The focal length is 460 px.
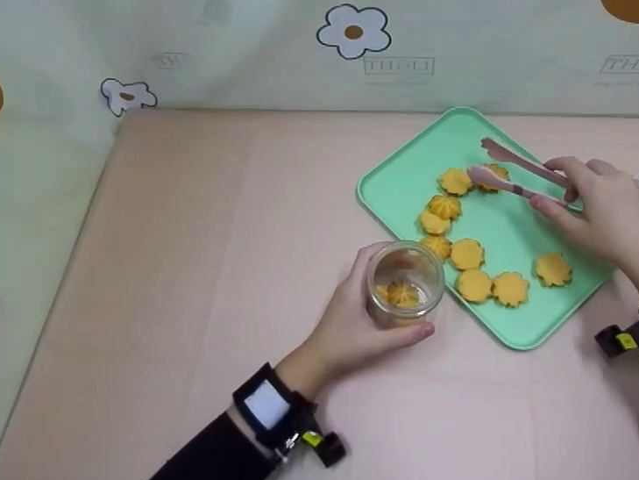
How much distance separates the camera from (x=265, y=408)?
0.47m

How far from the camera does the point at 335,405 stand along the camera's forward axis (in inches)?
20.57

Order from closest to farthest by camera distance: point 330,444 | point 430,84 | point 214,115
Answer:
point 330,444, point 430,84, point 214,115

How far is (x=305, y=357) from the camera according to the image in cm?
49.4

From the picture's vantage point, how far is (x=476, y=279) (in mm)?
539

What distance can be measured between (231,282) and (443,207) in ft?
0.95

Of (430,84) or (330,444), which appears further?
(430,84)

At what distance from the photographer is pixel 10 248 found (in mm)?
593

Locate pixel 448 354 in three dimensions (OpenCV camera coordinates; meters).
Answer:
(0.150, 0.132, 0.525)

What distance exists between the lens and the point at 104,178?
2.290 ft

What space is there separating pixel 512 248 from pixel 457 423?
21.8 centimetres

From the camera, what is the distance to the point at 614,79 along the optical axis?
548 mm

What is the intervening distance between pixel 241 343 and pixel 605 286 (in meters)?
0.44

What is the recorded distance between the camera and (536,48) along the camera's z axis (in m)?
0.53

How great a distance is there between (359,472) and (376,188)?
0.34 meters

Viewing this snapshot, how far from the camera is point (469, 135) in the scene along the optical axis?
2.088 ft

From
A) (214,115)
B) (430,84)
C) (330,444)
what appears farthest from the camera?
(214,115)

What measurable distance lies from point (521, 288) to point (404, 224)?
16.5cm

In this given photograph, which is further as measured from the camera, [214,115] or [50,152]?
[214,115]

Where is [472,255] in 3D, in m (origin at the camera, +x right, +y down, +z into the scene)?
(0.188, 0.019, 0.549)

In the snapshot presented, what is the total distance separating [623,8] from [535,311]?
0.34 m

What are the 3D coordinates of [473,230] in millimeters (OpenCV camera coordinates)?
(199, -12, 577)

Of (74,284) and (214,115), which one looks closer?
(74,284)
